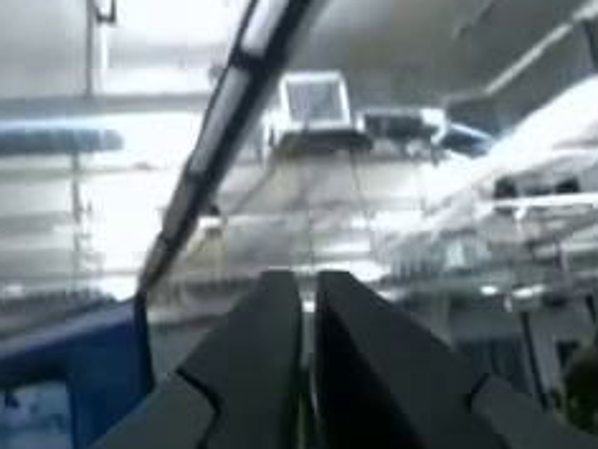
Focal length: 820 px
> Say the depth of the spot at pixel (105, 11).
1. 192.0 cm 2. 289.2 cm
2
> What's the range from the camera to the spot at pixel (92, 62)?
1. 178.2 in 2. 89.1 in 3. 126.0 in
3
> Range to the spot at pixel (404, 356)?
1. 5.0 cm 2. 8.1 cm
2
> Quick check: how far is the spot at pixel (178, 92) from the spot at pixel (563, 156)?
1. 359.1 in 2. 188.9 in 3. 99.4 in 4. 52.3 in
3
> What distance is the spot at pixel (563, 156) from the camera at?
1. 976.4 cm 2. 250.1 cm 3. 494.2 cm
3
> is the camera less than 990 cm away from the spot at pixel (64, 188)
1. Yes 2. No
1
